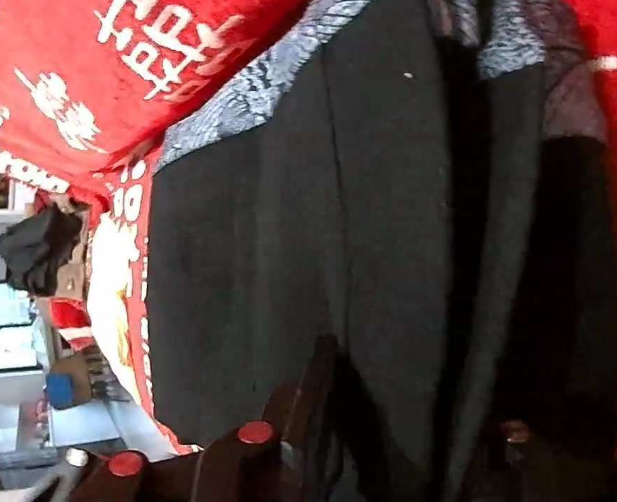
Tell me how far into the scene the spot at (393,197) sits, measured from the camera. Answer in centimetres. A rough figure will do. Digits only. 10
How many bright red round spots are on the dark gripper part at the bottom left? two
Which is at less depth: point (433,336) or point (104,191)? point (433,336)
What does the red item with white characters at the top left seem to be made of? It seems to be made of soft, plush fabric.
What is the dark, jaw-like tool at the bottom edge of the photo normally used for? gripping and picking things up
